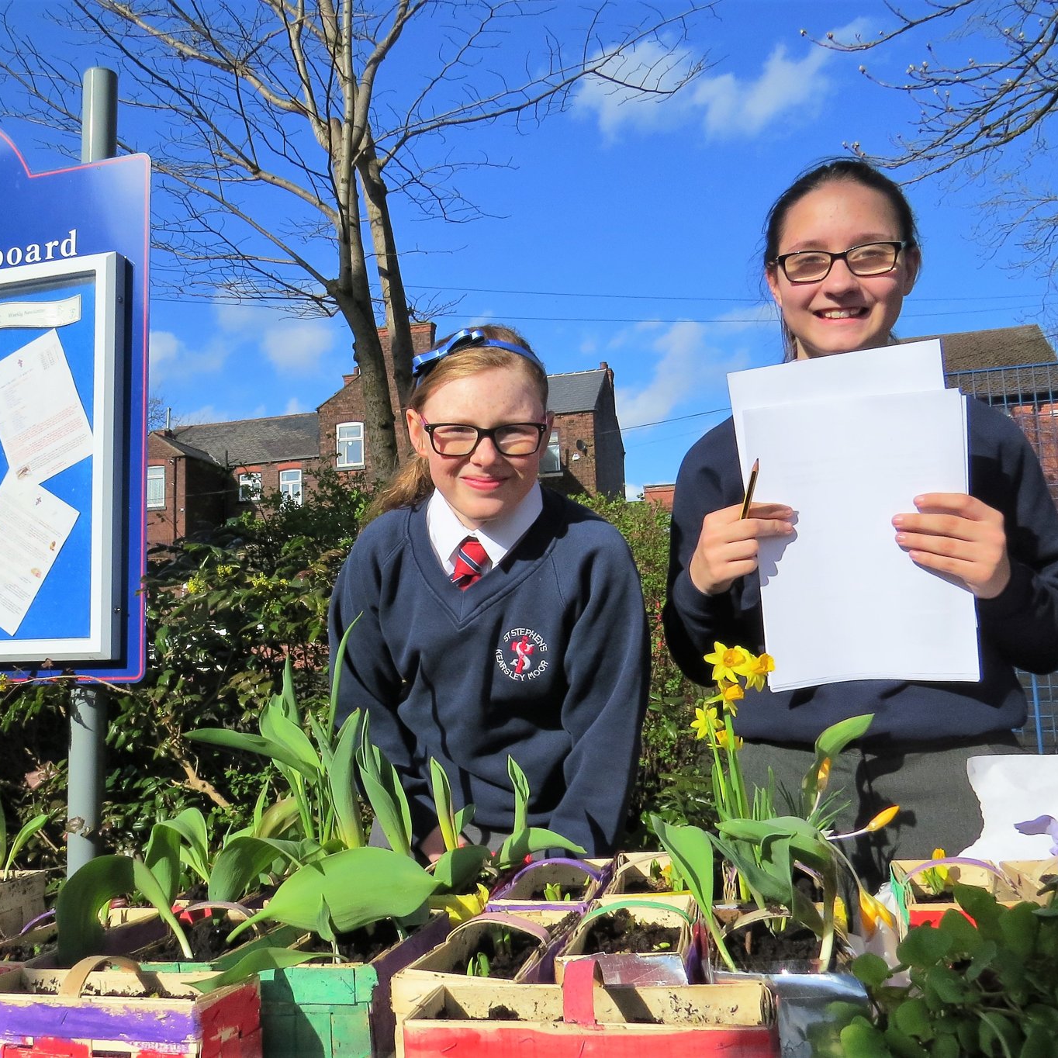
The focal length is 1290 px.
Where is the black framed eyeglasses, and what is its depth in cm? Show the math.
Pixel: (854, 259)
Edges: (779, 267), (901, 254)
Size in the image = √((901 - 779)² + (267 - 254)²) = 123 px
True size ≈ 12.4 cm
Distance = focal length · true size / size in the image = 1290 · 12.4 / 123 = 130.0 cm
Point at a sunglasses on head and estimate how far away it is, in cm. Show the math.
Pixel: (465, 344)
Edges: (413, 357), (531, 350)
Size in the image = √((531 - 413)² + (357 - 350)²) = 118 px
True size ≈ 15.2 cm
Distance = focal length · true size / size in the image = 1290 · 15.2 / 118 = 166.2 cm
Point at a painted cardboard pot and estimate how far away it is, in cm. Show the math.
Pixel: (631, 933)
Edges: (561, 947), (698, 941)
Size in the image = √((698 - 561)² + (947 - 941)²) = 137 px
True size ≈ 10.8 cm
Distance = focal length · true size / size in the image = 1290 · 10.8 / 137 = 101.7 cm
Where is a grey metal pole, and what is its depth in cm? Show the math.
Pixel: (91, 696)
Edges: (78, 868), (98, 67)
Size in the image = √((98 - 78)² + (868 - 67)²) = 801 px
True size ≈ 122.0 cm
Distance = focal length · true size / size in the image = 1290 · 122.0 / 801 = 196.5 cm
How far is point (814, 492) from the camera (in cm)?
116.6
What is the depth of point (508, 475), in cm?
147.8
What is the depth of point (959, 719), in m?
1.226
